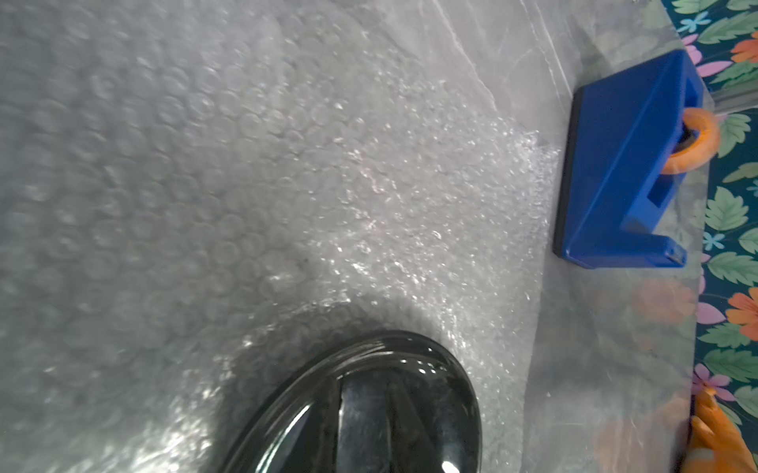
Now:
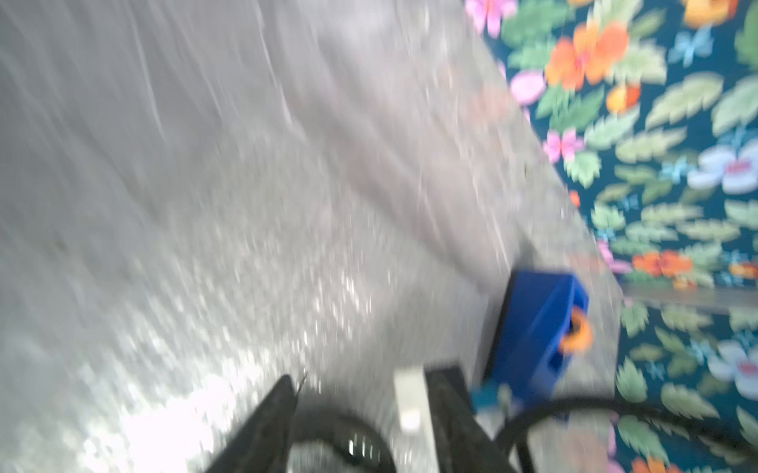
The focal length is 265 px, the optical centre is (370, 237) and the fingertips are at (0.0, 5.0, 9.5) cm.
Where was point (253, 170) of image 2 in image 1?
out of view
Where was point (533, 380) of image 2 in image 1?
[629, 216]
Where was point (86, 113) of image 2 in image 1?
out of view
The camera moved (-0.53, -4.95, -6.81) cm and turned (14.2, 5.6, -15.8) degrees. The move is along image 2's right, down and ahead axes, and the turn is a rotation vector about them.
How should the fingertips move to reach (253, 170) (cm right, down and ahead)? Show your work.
Same point in image 1: out of view, so can't triangulate
Depth ≈ 17.0 cm
Right of the camera ≈ -7.6 cm
Down from the camera ≈ -4.0 cm
Offset = (right, down, depth) - fingertips = (-7.6, -4.0, 17.0) - (0.0, 5.0, 9.5) = (-7.6, -9.0, 7.5) cm
Between the fingers? no
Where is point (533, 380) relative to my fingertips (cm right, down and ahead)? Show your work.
Same point in image 1: (629, 216)
Lens distortion: small
Without the rotation = (629, 216) rotated by (-14.2, -5.6, 15.8) degrees = (580, 346)
Disparity in x = 580 - 533 = 47 px
Pixels from centre = 580 - 370 = 210 px
Depth = (focal length * move right - pixels from centre * move ahead) / disparity = (265 * (-0.53) - 210 * (-6.81)) / 47 = (-140.45 - (-1430.1)) / 47 = 1289.65 / 47 = 27.4 cm
Right of the camera ≈ 16.9 cm
Down from the camera ≈ 13.9 cm
Offset = (right, down, depth) - fingertips = (16.9, 13.9, 27.4) - (0.0, 5.0, 9.5) = (16.9, 8.9, 17.9) cm
Between the fingers? no
